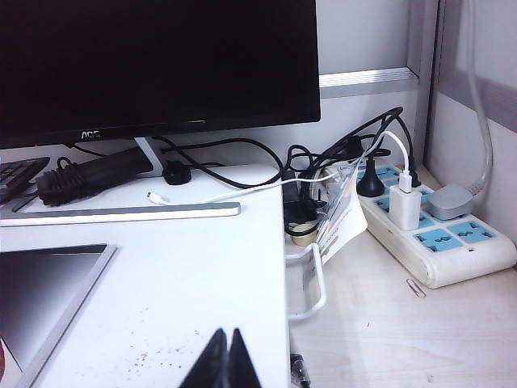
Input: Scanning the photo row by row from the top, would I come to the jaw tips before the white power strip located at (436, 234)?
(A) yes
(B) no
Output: (B)
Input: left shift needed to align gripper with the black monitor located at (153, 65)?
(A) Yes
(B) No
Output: (A)
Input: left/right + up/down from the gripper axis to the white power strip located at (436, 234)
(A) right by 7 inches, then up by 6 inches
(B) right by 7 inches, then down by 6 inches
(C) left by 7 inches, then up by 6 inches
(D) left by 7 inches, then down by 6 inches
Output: (B)
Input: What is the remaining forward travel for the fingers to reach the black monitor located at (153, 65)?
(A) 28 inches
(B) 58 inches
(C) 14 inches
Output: (C)
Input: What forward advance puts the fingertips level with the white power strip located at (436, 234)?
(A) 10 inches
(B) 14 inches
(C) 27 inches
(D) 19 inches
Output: (A)
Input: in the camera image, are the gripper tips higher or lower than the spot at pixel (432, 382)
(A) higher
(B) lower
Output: (A)
